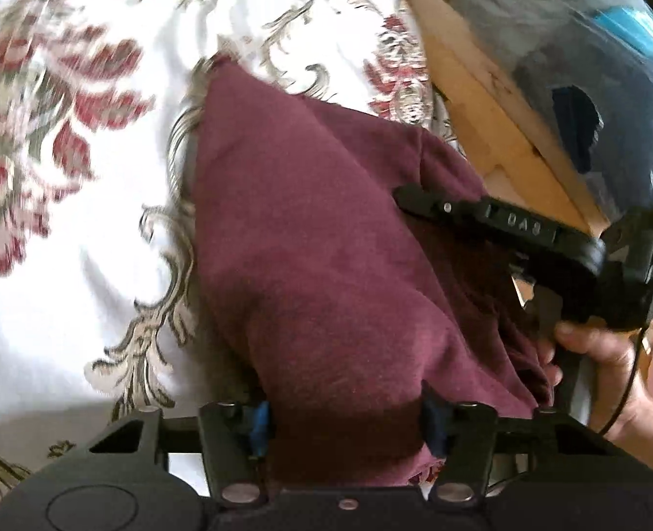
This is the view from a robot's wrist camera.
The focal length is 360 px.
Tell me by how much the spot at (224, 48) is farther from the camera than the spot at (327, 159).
I'd say 3.2 centimetres.
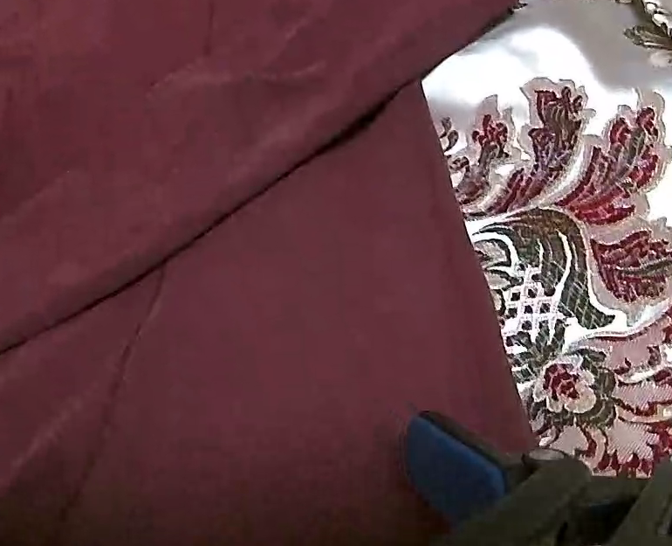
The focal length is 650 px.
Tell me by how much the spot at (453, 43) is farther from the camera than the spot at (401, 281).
I'd say 4.4 centimetres.
